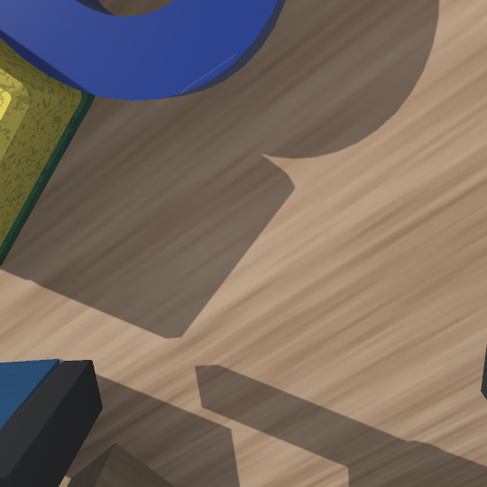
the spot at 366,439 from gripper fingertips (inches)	2
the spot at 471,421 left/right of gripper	right
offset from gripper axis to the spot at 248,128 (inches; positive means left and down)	+0, -2
